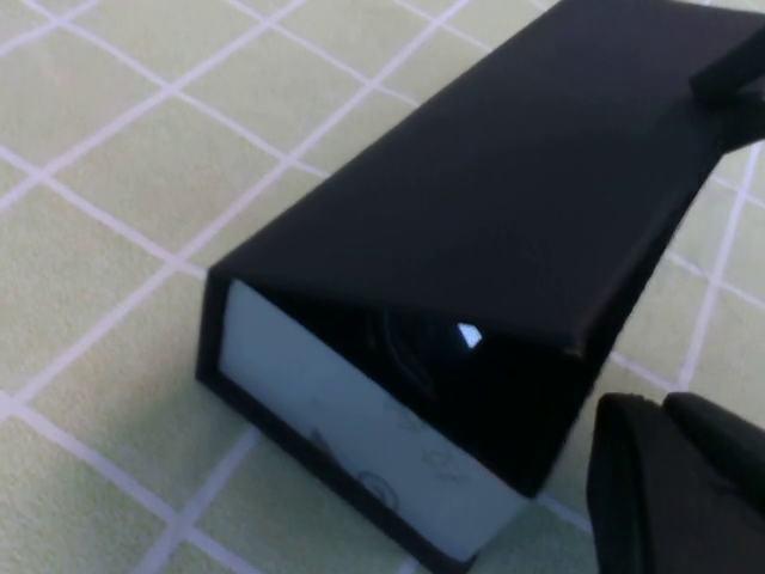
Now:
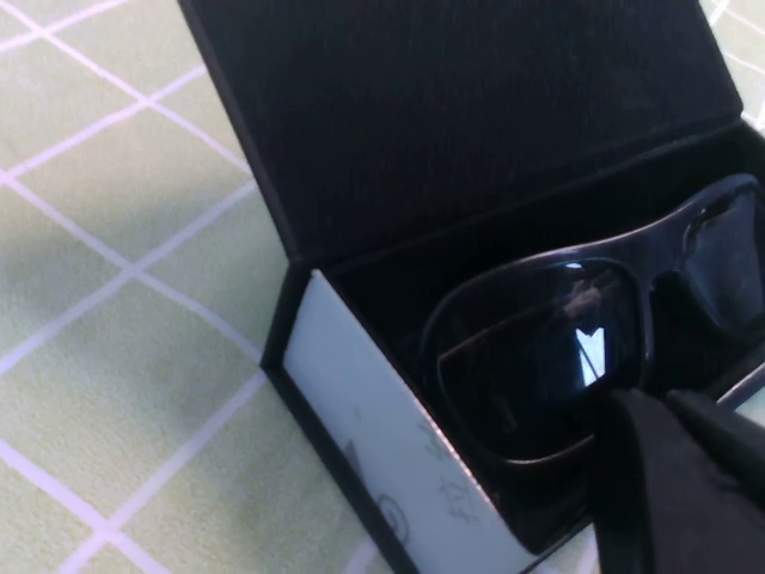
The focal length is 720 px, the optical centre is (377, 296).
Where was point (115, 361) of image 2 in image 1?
[21, 258]
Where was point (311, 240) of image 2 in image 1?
moved
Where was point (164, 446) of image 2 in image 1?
[66, 330]
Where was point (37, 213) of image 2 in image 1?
out of view
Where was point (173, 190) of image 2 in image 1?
[83, 104]
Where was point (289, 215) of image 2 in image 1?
moved
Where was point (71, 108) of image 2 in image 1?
out of view
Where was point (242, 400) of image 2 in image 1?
[143, 289]
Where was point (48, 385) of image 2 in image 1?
out of view
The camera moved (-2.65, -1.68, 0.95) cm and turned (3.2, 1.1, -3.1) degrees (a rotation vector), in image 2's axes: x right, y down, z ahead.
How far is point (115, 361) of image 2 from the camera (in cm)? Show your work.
Match in image 1: (21, 258)
Lens distortion: small
With the camera's turn undone = (21, 258) rotated by (-3.2, -1.1, 3.1) degrees = (6, 278)
Shift in x = 6 - 115 = -109 px
Pixels from centre = 6 - 377 = -371 px
Depth = (focal length * move right - pixels from centre * move ahead) / shift = (720 * (-2.65) - (-371) * 0.95) / (-109) = (-1908 - (-352.45)) / (-109) = -1555.55 / (-109) = 14.3 cm
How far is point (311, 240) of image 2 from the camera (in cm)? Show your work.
Match in image 1: it moved, so can't triangulate
Depth by eye ~ 12.6 cm
